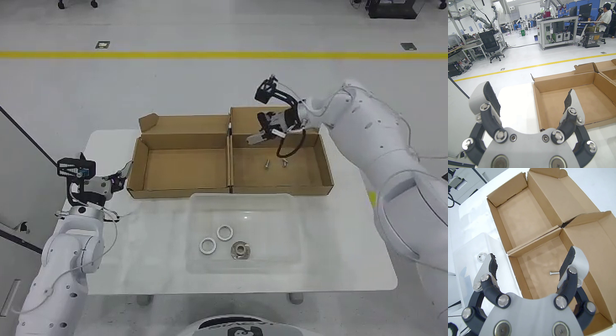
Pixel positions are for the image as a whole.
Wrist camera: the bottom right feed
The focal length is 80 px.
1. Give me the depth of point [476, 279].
approx. 8.3 centimetres
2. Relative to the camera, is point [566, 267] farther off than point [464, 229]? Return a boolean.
false
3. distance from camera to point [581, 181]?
approx. 37.2 centimetres
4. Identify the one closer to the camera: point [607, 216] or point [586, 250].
point [586, 250]
